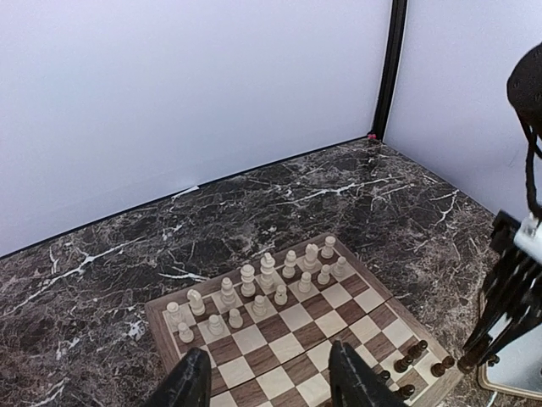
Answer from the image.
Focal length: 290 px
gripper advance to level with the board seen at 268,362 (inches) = 4.9
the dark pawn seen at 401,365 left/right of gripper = right
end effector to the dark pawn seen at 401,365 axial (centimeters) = 10.2
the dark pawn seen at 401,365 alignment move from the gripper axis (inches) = 5.7 to the right, then 6.8 down
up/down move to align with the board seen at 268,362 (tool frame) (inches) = 7.0 down
